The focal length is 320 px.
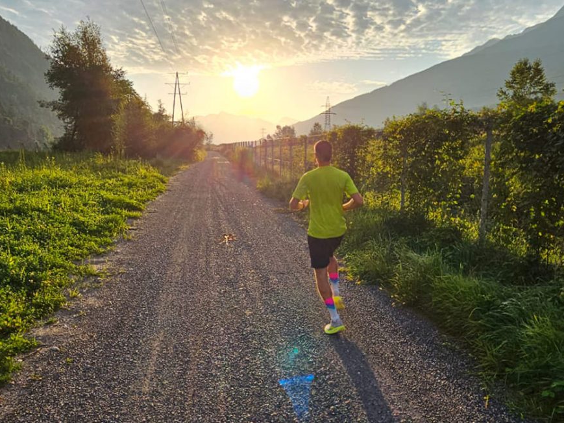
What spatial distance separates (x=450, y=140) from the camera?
5.26 metres

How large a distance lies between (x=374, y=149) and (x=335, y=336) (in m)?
5.33

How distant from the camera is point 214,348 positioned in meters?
3.09

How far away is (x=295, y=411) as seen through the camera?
2.34 meters

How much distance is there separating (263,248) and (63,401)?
160 inches

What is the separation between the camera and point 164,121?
128 feet

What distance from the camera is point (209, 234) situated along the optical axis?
7.15m

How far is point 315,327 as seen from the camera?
3.47m

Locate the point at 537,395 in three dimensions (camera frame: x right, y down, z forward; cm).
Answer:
(186, 134, 238)

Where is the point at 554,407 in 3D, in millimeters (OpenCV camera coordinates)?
(1871, 1344, 2246)

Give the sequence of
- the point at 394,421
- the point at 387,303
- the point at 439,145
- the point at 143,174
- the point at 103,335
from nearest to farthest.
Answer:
the point at 394,421 < the point at 103,335 < the point at 387,303 < the point at 439,145 < the point at 143,174

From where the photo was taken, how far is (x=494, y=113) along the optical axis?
4.50 metres

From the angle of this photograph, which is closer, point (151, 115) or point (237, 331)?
point (237, 331)

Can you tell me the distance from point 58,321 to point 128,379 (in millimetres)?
1499

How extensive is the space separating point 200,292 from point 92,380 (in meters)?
1.80

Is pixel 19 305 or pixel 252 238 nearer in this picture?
pixel 19 305

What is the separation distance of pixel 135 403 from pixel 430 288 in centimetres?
326

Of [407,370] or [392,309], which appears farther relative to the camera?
[392,309]

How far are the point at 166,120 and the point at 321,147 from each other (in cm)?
4338

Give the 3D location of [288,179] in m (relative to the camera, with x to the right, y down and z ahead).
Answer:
(0.26, -1.32, 13.31)

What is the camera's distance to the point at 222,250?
20.1ft

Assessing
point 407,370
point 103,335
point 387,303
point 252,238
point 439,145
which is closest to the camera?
point 407,370

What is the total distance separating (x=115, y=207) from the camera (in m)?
8.46
